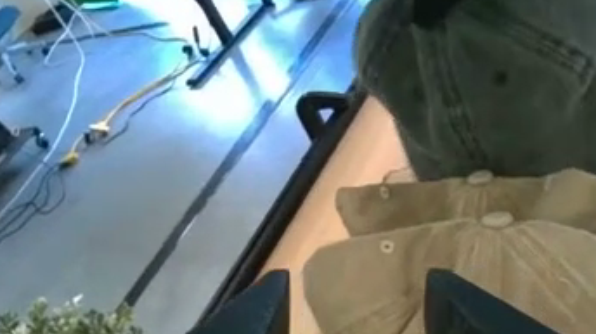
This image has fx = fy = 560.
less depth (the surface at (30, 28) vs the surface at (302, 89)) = the surface at (302, 89)
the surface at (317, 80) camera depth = 2.67 meters
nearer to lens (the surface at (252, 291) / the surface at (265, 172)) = the surface at (252, 291)
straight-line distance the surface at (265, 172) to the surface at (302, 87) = 0.59 meters
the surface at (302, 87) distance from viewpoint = 2.67 meters
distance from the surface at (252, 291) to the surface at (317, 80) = 2.61 meters
